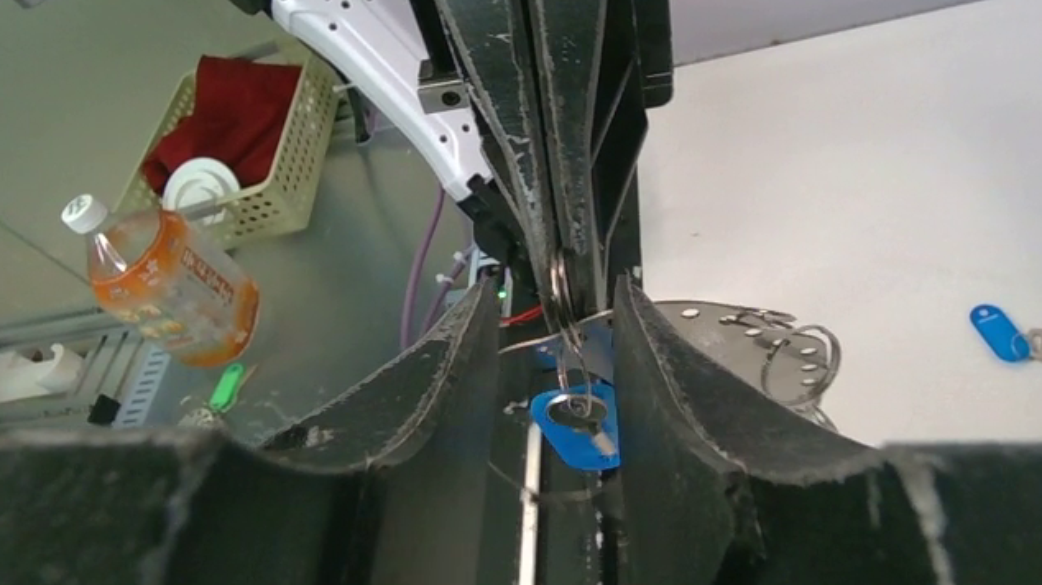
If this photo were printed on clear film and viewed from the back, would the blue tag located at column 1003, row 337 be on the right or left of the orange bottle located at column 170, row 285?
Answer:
Left.
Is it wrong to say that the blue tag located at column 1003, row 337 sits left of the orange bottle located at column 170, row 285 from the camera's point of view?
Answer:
Yes.
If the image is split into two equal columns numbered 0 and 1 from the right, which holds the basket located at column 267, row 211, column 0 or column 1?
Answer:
Column 1.
